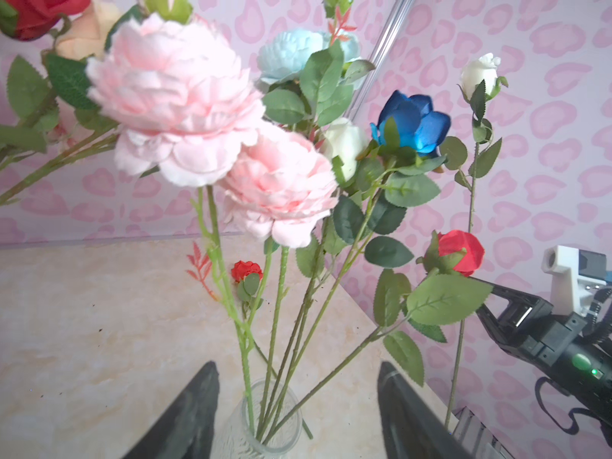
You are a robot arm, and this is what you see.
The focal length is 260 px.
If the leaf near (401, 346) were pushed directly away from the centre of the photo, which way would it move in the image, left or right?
Right
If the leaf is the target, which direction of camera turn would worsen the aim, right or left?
Left
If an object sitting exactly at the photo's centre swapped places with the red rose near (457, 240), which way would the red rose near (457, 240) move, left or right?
Left
